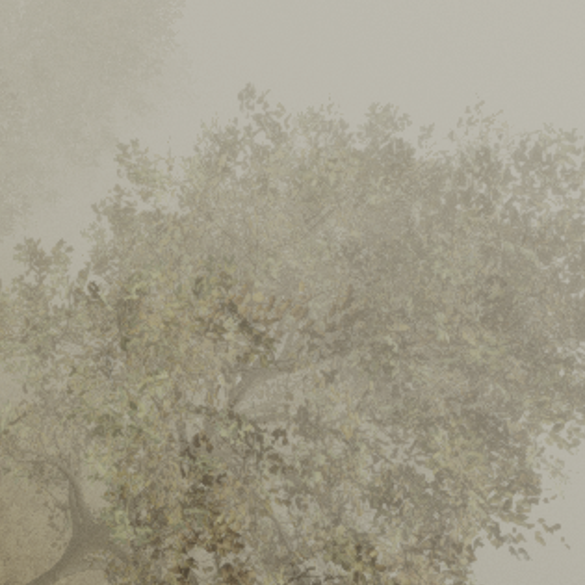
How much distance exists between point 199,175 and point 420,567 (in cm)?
638

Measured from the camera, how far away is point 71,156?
23942 mm

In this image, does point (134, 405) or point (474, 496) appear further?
point (474, 496)

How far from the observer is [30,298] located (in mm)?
11719

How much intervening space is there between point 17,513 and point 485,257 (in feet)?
37.6

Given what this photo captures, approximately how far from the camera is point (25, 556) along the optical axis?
12387 millimetres

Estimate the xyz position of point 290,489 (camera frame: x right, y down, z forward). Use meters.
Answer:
(-0.11, 3.22, 10.44)

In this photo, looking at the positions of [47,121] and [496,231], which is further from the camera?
[47,121]

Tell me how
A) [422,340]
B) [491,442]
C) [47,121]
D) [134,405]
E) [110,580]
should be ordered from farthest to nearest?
[47,121] > [110,580] > [422,340] > [491,442] > [134,405]

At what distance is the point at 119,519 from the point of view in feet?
27.5

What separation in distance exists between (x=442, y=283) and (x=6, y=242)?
32.1 m

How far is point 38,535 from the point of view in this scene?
45.9 feet

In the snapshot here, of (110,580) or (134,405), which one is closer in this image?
(134,405)

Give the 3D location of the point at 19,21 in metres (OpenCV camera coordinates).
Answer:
(-10.08, -10.04, 19.93)

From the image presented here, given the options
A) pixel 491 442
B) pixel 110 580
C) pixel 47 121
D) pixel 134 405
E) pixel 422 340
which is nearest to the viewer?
pixel 134 405

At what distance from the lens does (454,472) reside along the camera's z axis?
8837 mm

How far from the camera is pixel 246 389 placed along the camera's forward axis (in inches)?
449

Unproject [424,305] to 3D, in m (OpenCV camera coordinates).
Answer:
(1.78, 0.12, 8.66)

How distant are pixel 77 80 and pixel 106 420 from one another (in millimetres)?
18056

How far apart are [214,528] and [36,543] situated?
369 inches

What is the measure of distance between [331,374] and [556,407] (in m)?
3.05
